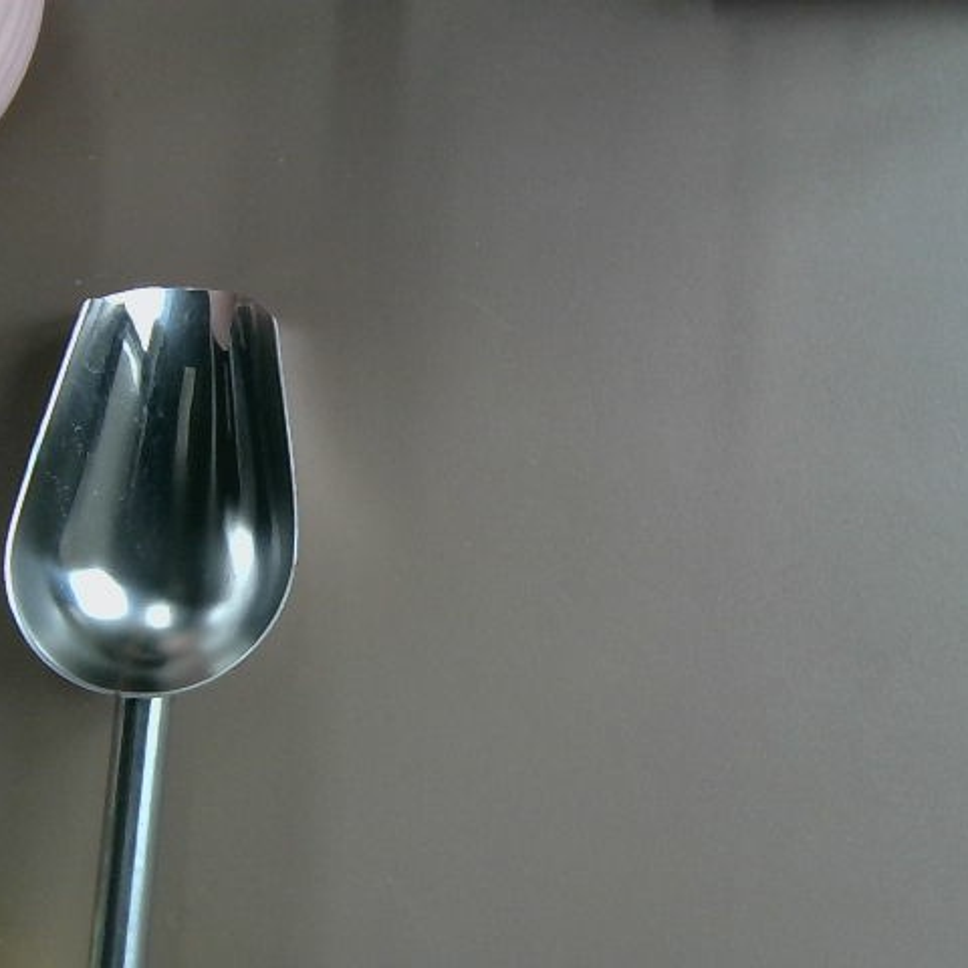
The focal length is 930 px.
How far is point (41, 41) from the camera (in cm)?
35.5
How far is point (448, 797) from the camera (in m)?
0.359
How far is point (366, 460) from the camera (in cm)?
35.7
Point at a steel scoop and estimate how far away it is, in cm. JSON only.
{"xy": [154, 515], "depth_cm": 33.6}
